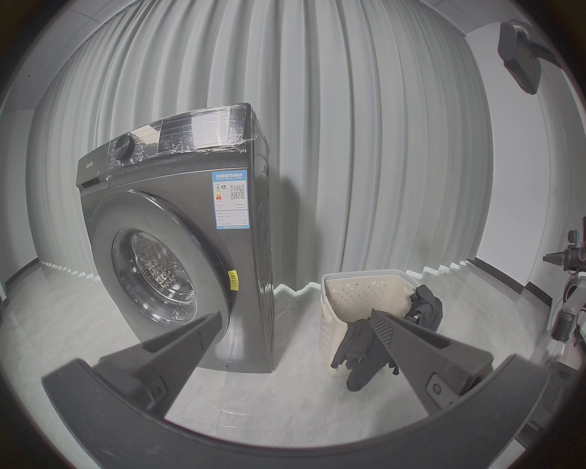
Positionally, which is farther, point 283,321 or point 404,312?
point 283,321

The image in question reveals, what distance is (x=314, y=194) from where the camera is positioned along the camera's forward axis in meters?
0.853

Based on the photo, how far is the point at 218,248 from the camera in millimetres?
308

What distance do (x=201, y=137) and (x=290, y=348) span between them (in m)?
0.797

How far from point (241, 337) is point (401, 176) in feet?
3.608

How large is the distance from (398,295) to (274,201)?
2.437 ft

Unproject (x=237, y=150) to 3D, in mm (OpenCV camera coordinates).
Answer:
(-95, -145, 246)

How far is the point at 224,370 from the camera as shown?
47.1 cm

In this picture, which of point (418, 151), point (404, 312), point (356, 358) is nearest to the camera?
point (356, 358)

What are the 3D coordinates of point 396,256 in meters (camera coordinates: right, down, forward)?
(0.759, 0.165, 1.028)

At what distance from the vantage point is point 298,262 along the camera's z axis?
35.61 inches

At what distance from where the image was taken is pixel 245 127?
237mm

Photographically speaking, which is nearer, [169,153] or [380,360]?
[169,153]

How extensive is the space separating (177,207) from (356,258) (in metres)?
0.962

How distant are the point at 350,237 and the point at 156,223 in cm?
94.6

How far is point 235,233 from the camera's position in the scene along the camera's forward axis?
300mm

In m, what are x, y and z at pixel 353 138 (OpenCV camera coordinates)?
(0.324, -0.516, 0.741)

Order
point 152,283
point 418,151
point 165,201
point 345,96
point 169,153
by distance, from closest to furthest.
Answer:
point 169,153
point 165,201
point 152,283
point 345,96
point 418,151

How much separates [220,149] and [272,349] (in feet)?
2.471

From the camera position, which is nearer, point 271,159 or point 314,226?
point 271,159

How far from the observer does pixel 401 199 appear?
0.864 metres

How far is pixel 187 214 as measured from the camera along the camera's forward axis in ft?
0.918

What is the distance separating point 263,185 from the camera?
43.3cm
